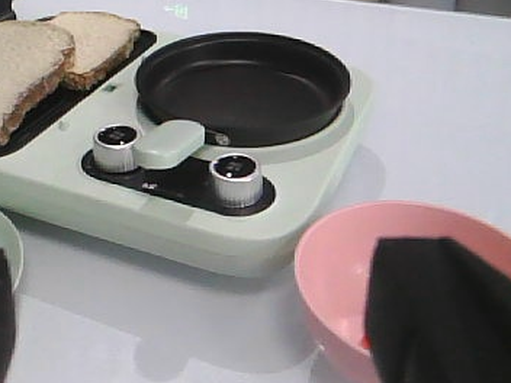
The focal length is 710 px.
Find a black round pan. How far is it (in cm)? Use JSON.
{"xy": [259, 90], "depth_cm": 57.3}
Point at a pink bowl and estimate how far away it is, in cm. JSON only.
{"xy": [337, 247], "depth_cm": 41.8}
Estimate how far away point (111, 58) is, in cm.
59.9
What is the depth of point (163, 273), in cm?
46.6
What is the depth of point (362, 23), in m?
0.837
